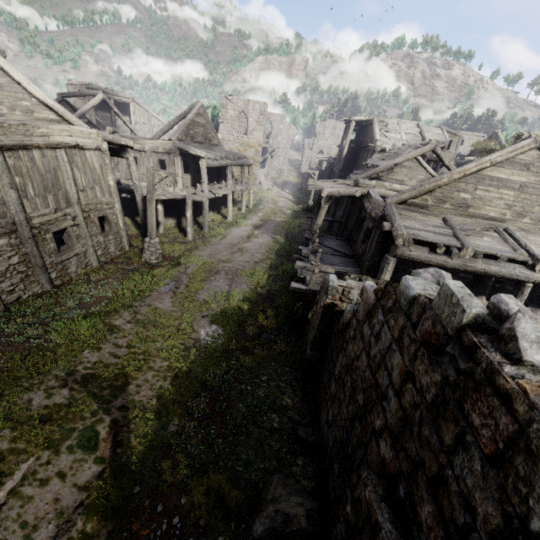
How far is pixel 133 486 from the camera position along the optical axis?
210 inches

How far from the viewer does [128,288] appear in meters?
11.1

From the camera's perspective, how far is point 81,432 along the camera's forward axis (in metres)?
5.92

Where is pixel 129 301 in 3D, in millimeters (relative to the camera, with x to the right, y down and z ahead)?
(-5488, 1236, 10547)

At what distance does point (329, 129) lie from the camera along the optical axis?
56.8 m

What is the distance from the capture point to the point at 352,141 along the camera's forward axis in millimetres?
35750

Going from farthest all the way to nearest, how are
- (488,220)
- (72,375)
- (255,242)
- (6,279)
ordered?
(255,242) > (488,220) > (6,279) > (72,375)

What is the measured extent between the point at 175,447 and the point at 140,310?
5.41m

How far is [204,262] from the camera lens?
14.6 meters

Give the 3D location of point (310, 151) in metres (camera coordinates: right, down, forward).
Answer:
(8.73, -25.84, 58.84)

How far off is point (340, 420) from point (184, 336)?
5.78 meters

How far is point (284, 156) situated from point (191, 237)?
158 feet

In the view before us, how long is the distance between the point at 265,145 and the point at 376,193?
31.6 meters

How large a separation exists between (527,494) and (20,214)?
13.0 m

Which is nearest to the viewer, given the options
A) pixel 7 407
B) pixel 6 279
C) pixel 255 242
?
pixel 7 407

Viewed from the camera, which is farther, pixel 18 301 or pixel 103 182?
pixel 103 182

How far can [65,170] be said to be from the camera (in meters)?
10.8

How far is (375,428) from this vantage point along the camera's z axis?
12.4 feet

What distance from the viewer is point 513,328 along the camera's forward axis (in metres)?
2.18

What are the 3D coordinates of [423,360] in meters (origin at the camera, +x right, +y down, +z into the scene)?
(1.69, 1.00, 2.97)

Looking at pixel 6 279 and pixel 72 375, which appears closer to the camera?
pixel 72 375

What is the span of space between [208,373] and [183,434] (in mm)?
1924
